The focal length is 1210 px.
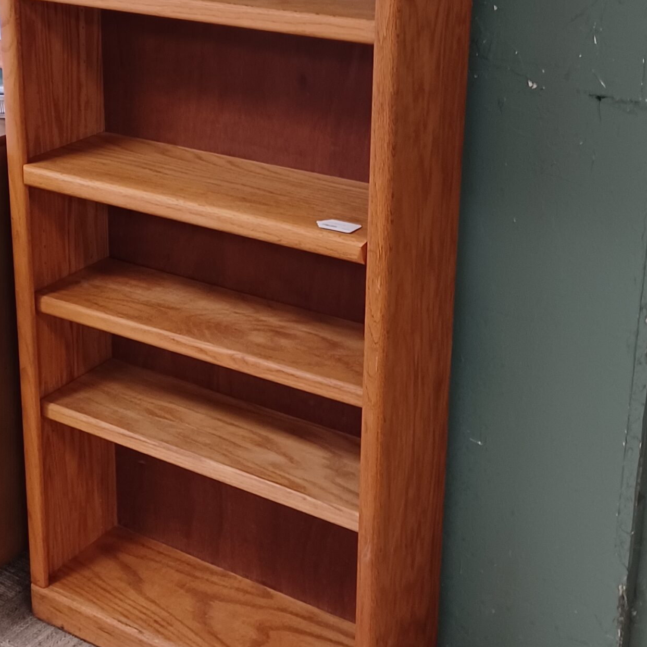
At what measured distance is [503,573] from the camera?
6.63ft

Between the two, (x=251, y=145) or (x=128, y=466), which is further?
(x=128, y=466)

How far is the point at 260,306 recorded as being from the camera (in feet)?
6.52

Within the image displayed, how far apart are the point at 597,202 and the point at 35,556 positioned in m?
1.17

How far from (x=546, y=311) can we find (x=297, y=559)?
2.20 ft

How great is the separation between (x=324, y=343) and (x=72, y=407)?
49 centimetres

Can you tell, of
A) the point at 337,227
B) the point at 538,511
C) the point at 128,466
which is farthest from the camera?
the point at 128,466

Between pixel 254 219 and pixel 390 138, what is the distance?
0.25 metres

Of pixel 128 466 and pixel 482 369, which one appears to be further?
pixel 128 466

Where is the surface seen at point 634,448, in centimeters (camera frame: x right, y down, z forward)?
(45, 18, 182)

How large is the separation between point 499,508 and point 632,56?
0.75 meters

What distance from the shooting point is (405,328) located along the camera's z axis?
171cm

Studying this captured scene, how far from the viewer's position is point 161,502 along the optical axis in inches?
90.9

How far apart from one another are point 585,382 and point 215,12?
2.51 feet

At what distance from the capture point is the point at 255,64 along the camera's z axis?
187 cm

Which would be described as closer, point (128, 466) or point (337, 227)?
point (337, 227)

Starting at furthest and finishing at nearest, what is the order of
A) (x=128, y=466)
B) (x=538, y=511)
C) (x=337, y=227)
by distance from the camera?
(x=128, y=466) → (x=538, y=511) → (x=337, y=227)

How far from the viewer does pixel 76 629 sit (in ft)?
7.18

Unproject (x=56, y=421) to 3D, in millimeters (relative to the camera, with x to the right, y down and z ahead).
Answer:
(-462, 169, 2097)

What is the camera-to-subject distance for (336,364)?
1.79 meters

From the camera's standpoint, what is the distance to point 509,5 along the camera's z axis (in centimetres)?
168

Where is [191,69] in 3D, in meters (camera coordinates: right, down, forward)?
(-0.21, -0.41, 1.93)

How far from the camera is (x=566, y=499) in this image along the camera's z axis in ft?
6.28
